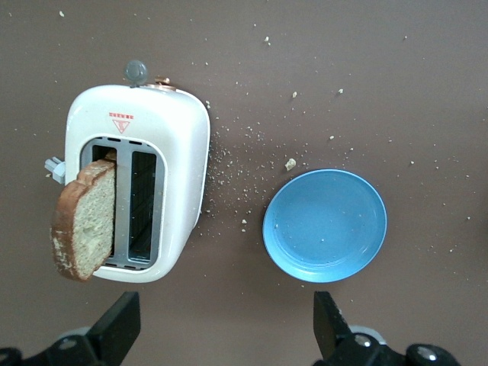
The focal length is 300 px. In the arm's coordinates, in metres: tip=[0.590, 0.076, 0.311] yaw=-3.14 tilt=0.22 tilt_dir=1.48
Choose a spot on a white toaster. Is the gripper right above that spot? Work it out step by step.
White toaster: at (155, 123)
Where the gripper would land: (243, 163)
Gap right in the image ≈ -0.081 m
Gap up in the image ≈ 0.081 m
Image right, in the arm's axes = (cos(yaw), sin(yaw)) = (cos(-3.14), sin(-3.14)) = (-1.000, -0.002)
Image up, in the arm's axes = (-sin(yaw), cos(yaw)) = (0.002, -1.000)
Move = gap right · image right + gap up · image up = -0.081 · (-1.000, -0.002) + 0.081 · (0.002, -1.000) = (0.081, -0.081) m
New position = tip + move = (0.590, 0.076) + (0.081, -0.081) = (0.671, -0.005) m
Length of the move = √(0.081² + (-0.081)²) = 0.115 m
Lined up (within 0.02 m)? 0.115 ≥ 0.02, so no
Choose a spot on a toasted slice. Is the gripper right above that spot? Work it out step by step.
Toasted slice: at (81, 224)
Where the gripper would land: (243, 163)
Gap right in the image ≈ -0.138 m
Gap up in the image ≈ -0.001 m
Image right, in the arm's axes = (cos(yaw), sin(yaw)) = (cos(-3.14), sin(-3.14)) = (-1.000, -0.002)
Image up, in the arm's axes = (-sin(yaw), cos(yaw)) = (0.002, -1.000)
Move = gap right · image right + gap up · image up = -0.138 · (-1.000, -0.002) + (-0.001) · (0.002, -1.000) = (0.138, 0.001) m
New position = tip + move = (0.590, 0.076) + (0.138, 0.001) = (0.728, 0.077) m
Length of the move = √(0.138² + 0.001²) = 0.138 m
Lined up (within 0.02 m)? 0.138 ≥ 0.02, so no
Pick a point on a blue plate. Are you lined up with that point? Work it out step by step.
Blue plate: at (324, 226)
Where the gripper would land: (243, 163)
Gap right in the image ≈ 0.132 m
Gap up in the image ≈ -0.107 m
Image right, in the arm's axes = (cos(yaw), sin(yaw)) = (cos(-3.14), sin(-3.14)) = (-1.000, -0.002)
Image up, in the arm's axes = (-sin(yaw), cos(yaw)) = (0.002, -1.000)
Move = gap right · image right + gap up · image up = 0.132 · (-1.000, -0.002) + (-0.107) · (0.002, -1.000) = (-0.132, 0.107) m
New position = tip + move = (0.590, 0.076) + (-0.132, 0.107) = (0.458, 0.183) m
Length of the move = √((-0.132)² + 0.107²) = 0.170 m
Lined up (within 0.02 m)? 0.170 ≥ 0.02, so no
